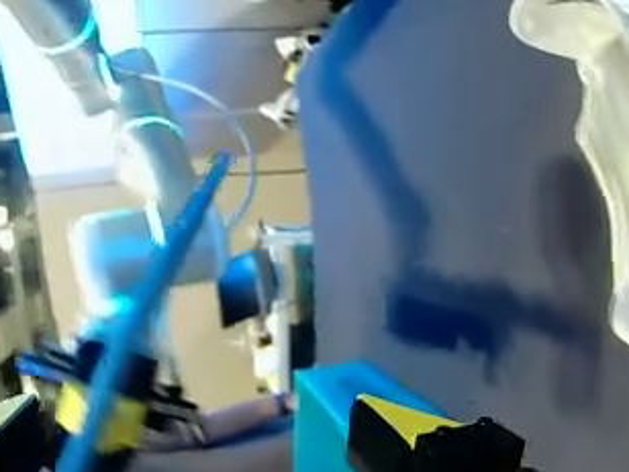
distance camera the point at (442, 432)
[centimeters]

8.0 cm

How far is the point at (141, 366) from me, looking through this camera in centimeters?

29.4 cm

Tell me how far into the scene the point at (3, 39) sits, measured from the camera. [centimeters]

134.9 cm

Which is at less depth: the point at (499, 58) or the point at (421, 334)?

The point at (499, 58)

Between the point at (329, 201) and the point at (178, 329), which is further from where the shot was taken?

The point at (178, 329)

Checking: how far is the point at (421, 334) from the point at (329, 201) in centimeters?

42.3 cm

How far is it from the point at (442, 432) over to the point at (3, 39) in centimeters?

202.9 cm

